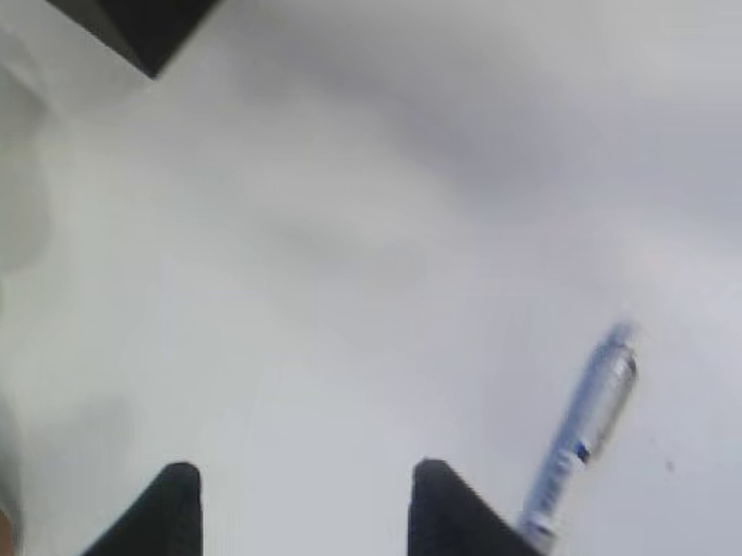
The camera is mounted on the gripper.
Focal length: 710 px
Looking at the gripper, is the pen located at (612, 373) off to its left or its right?
right

What is the depth gap between the gripper fingertips and the pen, along the approach direction only, in cm?
about 16.4 centimetres

